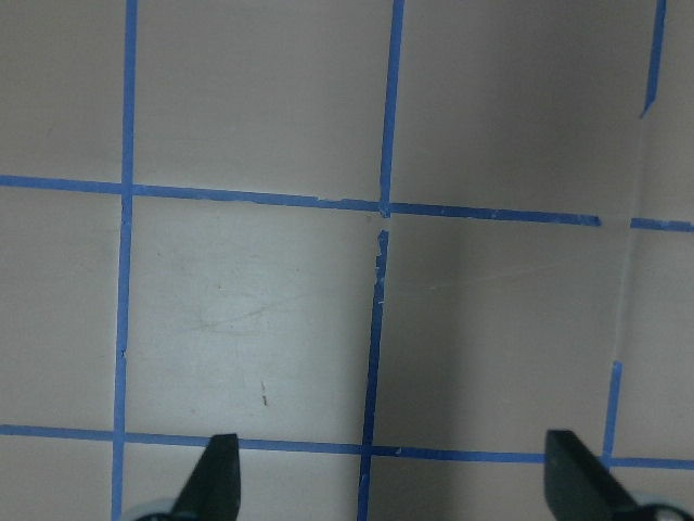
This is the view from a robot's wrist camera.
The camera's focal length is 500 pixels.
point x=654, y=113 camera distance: 19 in
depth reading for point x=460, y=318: 19 in
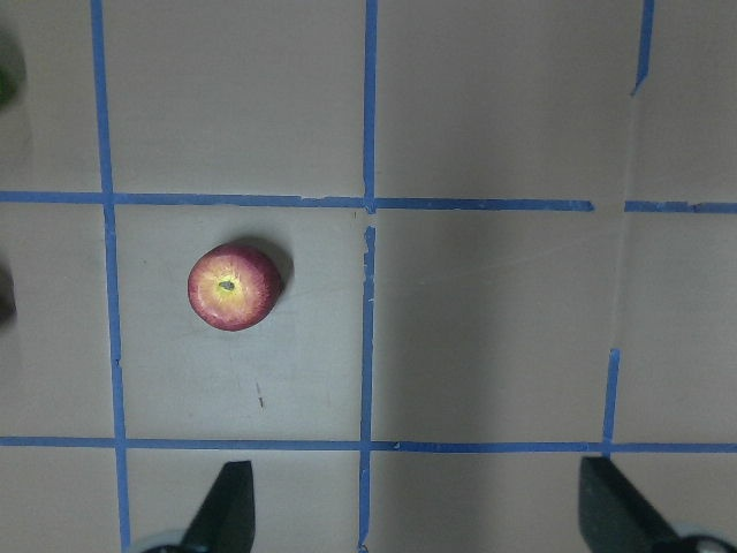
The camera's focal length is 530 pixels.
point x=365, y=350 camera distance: 20 in
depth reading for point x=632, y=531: 4 in
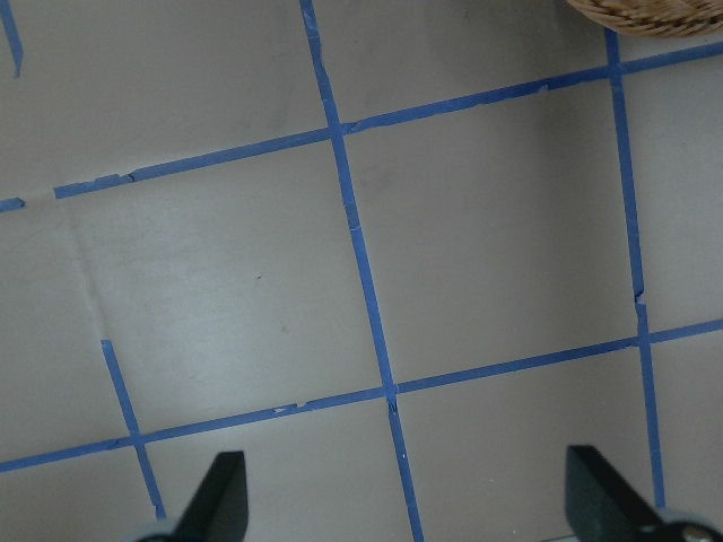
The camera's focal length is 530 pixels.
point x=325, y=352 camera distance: 19 in
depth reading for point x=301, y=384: 19 in
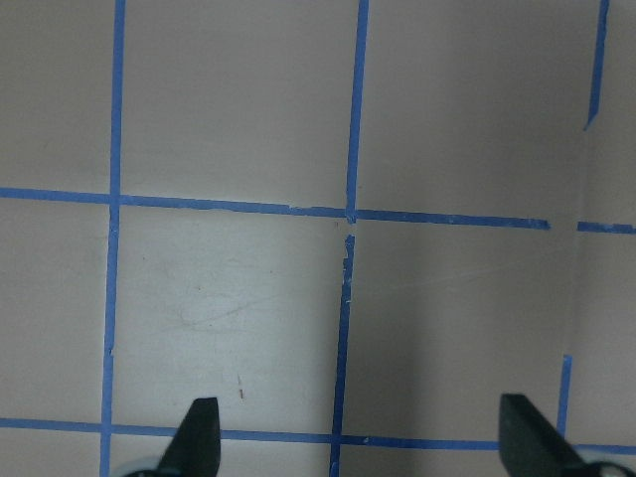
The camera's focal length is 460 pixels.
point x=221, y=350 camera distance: 19 in
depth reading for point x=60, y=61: 18 in
